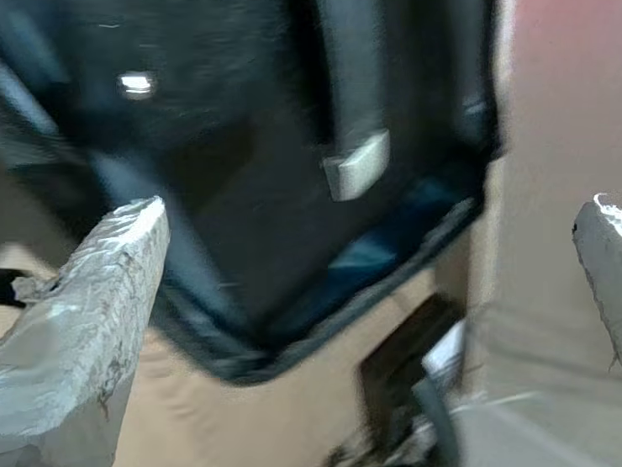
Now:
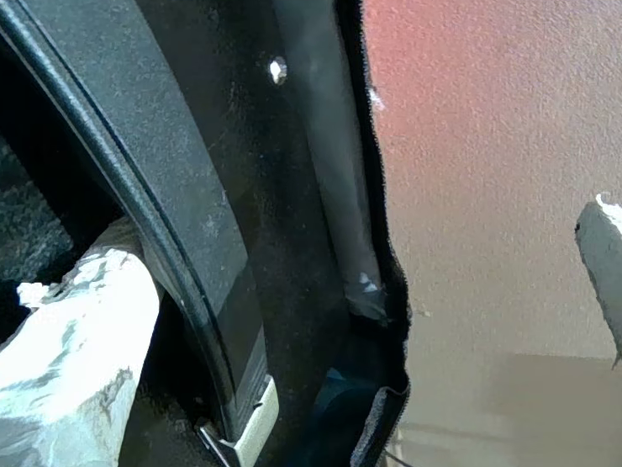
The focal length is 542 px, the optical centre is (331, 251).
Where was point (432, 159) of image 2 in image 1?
[566, 38]
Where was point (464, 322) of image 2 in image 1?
[568, 208]
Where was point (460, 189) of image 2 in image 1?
[587, 71]
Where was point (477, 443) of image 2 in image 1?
[558, 331]
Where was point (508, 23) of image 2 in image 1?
out of view
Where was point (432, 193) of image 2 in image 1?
[560, 74]
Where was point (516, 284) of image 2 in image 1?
out of view
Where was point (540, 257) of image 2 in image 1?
out of view
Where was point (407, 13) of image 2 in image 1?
out of view
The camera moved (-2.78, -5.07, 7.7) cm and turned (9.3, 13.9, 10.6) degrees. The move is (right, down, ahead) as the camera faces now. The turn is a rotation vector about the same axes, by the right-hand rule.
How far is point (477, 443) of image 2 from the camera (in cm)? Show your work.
Match in image 1: (558, 331)
Lens distortion: small
Without the rotation = (558, 331) rotated by (-9.3, -13.9, -10.6) degrees = (438, 384)
Shift in y = 384 - 443 = -59 px
Pixels from centre = 384 - 251 = 133 px
Depth = (focal length × move down - pixels from centre × move ahead) / shift = (542 × (-5.07) - 133 × 7.7) / (-59) = (-2747.94 - 1024.1) / (-59) = -3772.04 / (-59) = 63.9 cm
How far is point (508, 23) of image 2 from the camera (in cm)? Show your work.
Match in image 1: out of view, so can't triangulate
Depth ≈ 34.1 cm
